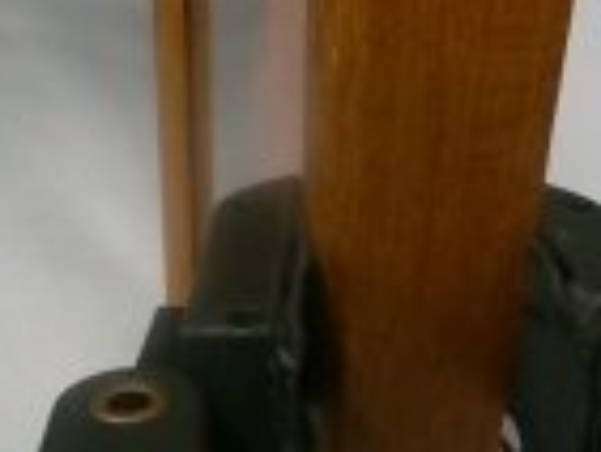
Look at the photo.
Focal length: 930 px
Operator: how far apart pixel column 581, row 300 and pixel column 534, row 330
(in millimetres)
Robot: 9 mm
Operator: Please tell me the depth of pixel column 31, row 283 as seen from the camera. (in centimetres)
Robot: 25.9 cm
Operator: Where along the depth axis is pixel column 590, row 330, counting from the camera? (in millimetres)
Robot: 74 mm
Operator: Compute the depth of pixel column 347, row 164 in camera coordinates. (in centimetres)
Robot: 7.8 cm
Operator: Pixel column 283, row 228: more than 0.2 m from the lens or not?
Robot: no
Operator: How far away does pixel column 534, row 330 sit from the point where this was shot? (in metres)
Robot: 0.086 m
